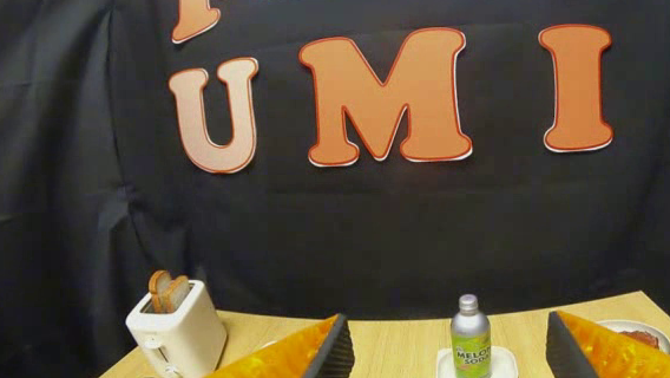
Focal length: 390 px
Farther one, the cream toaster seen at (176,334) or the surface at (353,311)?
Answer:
the surface at (353,311)
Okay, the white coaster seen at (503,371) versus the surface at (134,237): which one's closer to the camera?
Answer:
the white coaster seen at (503,371)
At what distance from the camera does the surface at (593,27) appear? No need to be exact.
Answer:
approximately 24 inches
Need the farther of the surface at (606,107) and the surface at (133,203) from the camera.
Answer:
the surface at (133,203)
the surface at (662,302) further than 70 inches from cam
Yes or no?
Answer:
no
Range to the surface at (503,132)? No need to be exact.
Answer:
approximately 28 inches
